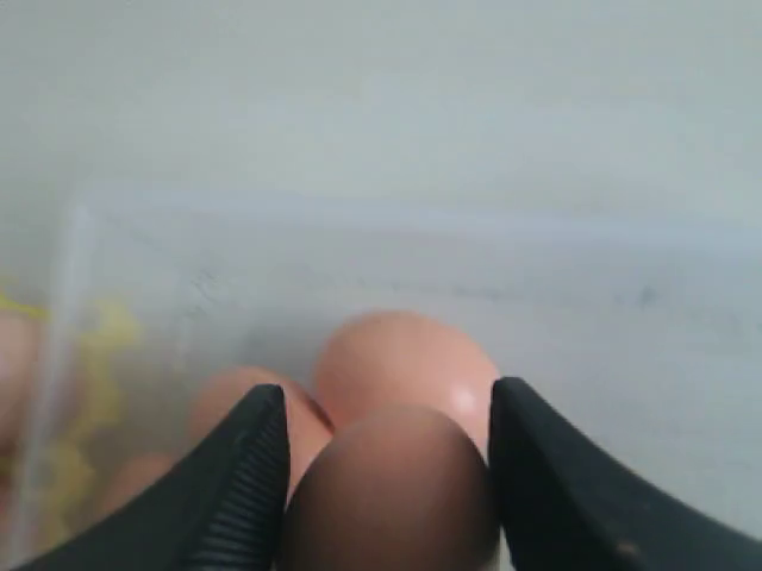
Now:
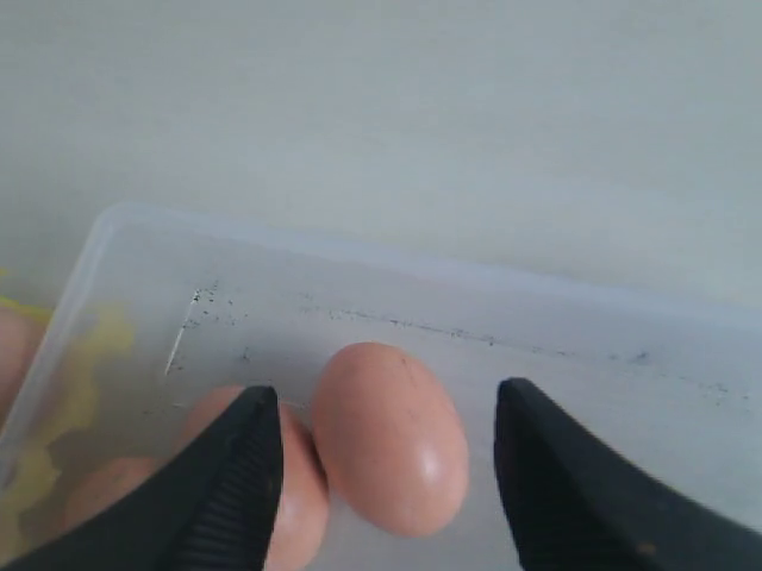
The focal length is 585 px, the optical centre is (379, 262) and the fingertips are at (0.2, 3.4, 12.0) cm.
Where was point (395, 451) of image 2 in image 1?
[405, 421]
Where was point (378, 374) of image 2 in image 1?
[380, 341]
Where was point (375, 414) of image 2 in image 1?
[381, 385]
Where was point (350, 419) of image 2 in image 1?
[356, 392]
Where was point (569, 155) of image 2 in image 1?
[569, 73]
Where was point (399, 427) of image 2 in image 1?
[407, 397]
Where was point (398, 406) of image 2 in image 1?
[405, 376]
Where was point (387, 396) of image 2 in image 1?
[392, 365]
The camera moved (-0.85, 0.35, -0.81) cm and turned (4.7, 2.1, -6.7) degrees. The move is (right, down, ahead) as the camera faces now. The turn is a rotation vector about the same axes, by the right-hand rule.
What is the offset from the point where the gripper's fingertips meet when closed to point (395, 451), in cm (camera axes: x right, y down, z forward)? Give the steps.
Same point in image 1: (405, 421)
Lens distortion: small
With the camera's turn undone = (405, 421) rotated by (-4.7, -2.1, 6.7) degrees = (362, 474)
Disparity in x = 362 - 395 = -33 px
Pixels from centre = 362 - 379 = -17 px
Depth = (focal length * move right - pixels from centre * move ahead) / disparity = (585 * (-0.85) - (-17) * (-0.81)) / (-33) = (-497.25 - 13.77) / (-33) = -511.02 / (-33) = 15.5 cm
Right of the camera = (x - centre x) * depth / focal length = (395 - 379) * 15.5 / 585 = 0.4 cm
Down from the camera = (y - centre y) * depth / focal length = (451 - 262) * 15.5 / 585 = 5.0 cm
Offset = (right, down, depth) - fingertips = (0.4, 5.0, 15.5) - (0.2, 3.4, 12.0) = (0.2, 1.6, 3.5) cm
Between the fingers? no
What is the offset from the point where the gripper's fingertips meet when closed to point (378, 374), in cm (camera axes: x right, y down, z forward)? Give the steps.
Same point in image 1: (380, 341)
Lens distortion: small
With the camera's turn undone = (380, 341) rotated by (-4.7, -2.1, 6.7) degrees = (346, 389)
Disparity in x = 346 - 378 = -32 px
Pixels from centre = 346 - 379 = -33 px
Depth = (focal length * move right - pixels from centre * move ahead) / disparity = (585 * (-0.85) - (-33) * (-0.81)) / (-32) = (-497.25 - 26.73) / (-32) = -523.98 / (-32) = 16.4 cm
Right of the camera = (x - centre x) * depth / focal length = (378 - 379) * 16.4 / 585 = 0.0 cm
Down from the camera = (y - centre y) * depth / focal length = (374 - 262) * 16.4 / 585 = 3.1 cm
Offset = (right, down, depth) - fingertips = (0.0, 3.1, 16.4) - (0.2, 3.4, 12.0) = (-0.2, -0.3, 4.4) cm
Between the fingers? no
